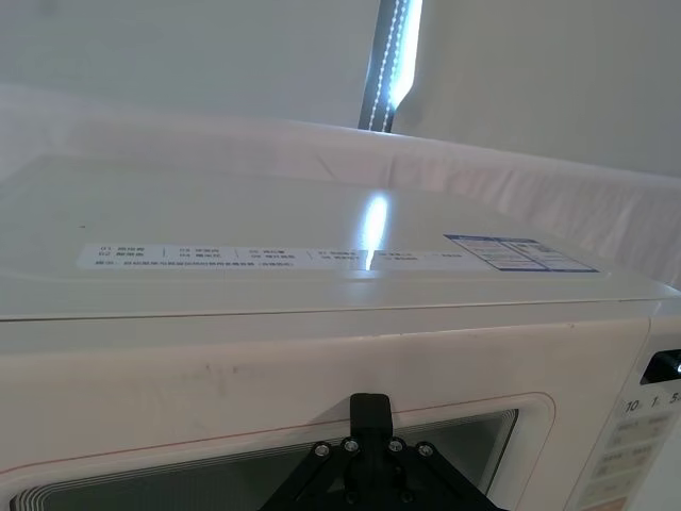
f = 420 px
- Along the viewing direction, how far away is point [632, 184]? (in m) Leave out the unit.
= 0.732
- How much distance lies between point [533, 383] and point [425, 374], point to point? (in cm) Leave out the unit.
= 6.9
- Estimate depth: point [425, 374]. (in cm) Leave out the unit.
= 18.2
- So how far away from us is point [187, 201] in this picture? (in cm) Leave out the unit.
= 30.1
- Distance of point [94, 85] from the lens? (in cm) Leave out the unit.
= 55.0
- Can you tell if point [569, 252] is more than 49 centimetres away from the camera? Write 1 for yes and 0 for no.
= 0
